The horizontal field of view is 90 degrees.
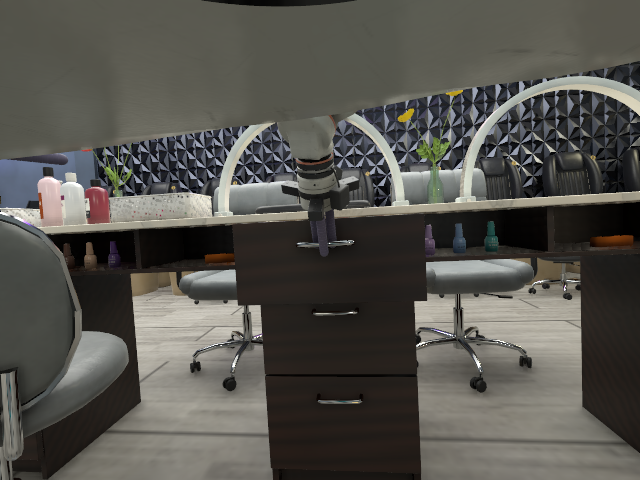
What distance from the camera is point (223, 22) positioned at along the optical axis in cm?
1.7

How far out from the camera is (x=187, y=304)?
3204 millimetres

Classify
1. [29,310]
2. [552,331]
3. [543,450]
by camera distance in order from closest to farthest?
1. [29,310]
2. [543,450]
3. [552,331]

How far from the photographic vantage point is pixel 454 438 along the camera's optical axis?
1051mm

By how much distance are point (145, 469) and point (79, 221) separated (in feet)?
2.62

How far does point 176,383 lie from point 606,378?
67.86 inches

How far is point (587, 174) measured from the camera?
403.7 cm

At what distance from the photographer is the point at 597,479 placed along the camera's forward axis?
0.86m

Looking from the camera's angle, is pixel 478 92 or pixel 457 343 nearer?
pixel 457 343

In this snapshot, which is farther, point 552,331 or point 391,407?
point 552,331

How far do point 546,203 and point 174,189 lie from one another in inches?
188.25

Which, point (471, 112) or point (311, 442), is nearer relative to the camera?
point (311, 442)

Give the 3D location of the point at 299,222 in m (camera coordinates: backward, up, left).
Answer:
(-0.662, 0.036, 0.042)

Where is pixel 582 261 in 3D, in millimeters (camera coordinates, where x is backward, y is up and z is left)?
(-1145, -77, -940)

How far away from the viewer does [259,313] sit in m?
2.72

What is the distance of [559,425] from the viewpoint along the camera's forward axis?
3.568ft

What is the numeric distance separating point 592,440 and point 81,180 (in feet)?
21.05

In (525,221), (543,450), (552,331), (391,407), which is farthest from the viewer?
(552,331)

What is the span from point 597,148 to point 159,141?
6.25 meters

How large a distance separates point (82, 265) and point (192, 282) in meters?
0.49

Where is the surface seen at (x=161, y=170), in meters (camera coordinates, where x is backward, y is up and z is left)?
(-4.999, 1.086, 2.476)

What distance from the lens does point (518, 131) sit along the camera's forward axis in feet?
14.37

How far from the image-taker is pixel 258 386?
146.7 centimetres
